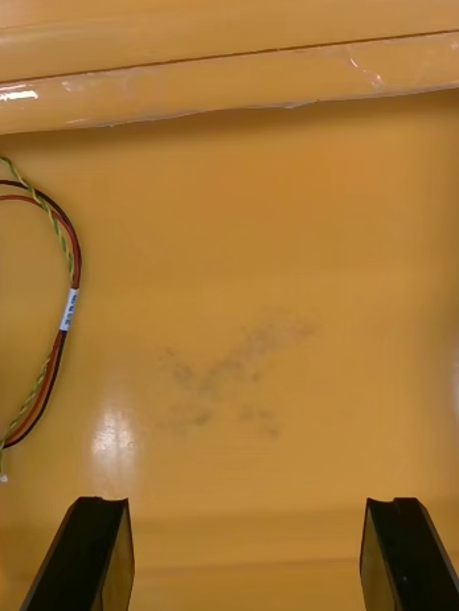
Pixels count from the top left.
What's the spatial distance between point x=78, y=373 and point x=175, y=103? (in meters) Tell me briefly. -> The real-world distance between point x=78, y=373 and point x=175, y=103 is approximately 0.166m.
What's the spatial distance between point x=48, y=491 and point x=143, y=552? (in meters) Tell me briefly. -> The real-world distance between point x=48, y=491 and point x=143, y=552 is approximately 0.069m.
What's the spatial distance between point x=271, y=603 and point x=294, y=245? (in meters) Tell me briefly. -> The real-world distance between point x=271, y=603 and point x=294, y=245 is approximately 0.207m.
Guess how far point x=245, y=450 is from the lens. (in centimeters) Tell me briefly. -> The distance between the lens and point x=245, y=450 is 29.0cm.
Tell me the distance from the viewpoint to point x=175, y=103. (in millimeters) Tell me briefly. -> Point x=175, y=103 is at a depth of 156mm.
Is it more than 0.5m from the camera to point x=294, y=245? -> No
